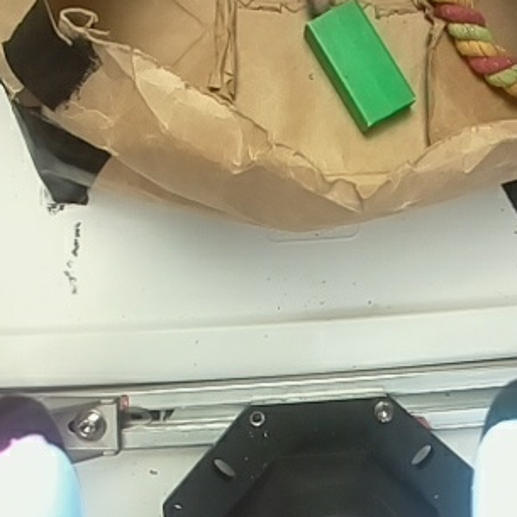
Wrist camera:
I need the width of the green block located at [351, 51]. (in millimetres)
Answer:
32
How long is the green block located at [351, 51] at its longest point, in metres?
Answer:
0.061
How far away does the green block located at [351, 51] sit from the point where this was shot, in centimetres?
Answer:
27.7
